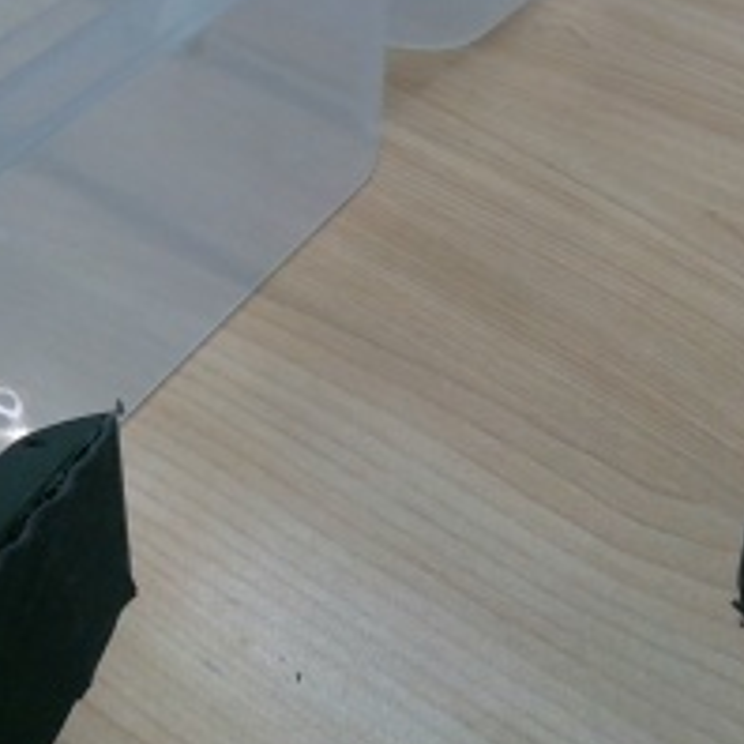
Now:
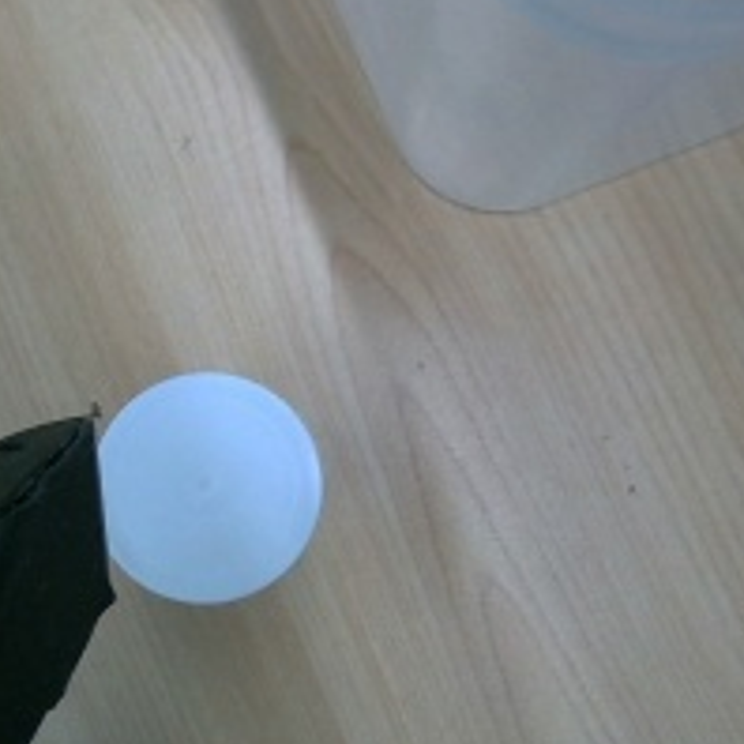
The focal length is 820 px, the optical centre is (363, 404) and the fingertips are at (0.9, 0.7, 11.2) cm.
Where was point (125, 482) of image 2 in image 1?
out of view
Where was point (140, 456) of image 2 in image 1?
out of view
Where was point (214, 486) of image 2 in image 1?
out of view
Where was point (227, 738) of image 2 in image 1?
out of view
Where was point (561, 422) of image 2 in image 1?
[185, 649]
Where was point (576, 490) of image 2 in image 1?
[236, 710]
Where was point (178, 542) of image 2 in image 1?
out of view
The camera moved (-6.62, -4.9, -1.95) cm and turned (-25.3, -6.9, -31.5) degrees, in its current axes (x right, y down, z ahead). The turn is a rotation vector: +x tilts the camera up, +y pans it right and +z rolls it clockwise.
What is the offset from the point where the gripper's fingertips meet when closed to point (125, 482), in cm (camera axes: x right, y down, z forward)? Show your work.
Match in image 1: out of view, so can't triangulate
Estimated depth ≈ 13.9 cm
Right of the camera = (x - centre x) * depth / focal length = (125 - 363) * 13.9 / 820 = -4.0 cm
Down from the camera = (y - centre y) * depth / focal length = (482 - 404) * 13.9 / 820 = 1.3 cm
From the fingertips = (right, down, depth) - fingertips = (-4.0, 1.3, 13.9) - (0.9, 0.7, 11.2) = (-4.9, 0.6, 2.7) cm
Between the fingers? no
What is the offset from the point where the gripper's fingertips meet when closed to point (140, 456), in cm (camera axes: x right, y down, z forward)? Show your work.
Match in image 1: out of view, so can't triangulate
Estimated depth ≈ 14.0 cm
Right of the camera = (x - centre x) * depth / focal length = (140 - 363) * 14.0 / 820 = -3.8 cm
Down from the camera = (y - centre y) * depth / focal length = (456 - 404) * 14.0 / 820 = 0.9 cm
From the fingertips = (right, down, depth) - fingertips = (-3.8, 0.9, 14.0) - (0.9, 0.7, 11.2) = (-4.7, 0.2, 2.8) cm
Between the fingers? no
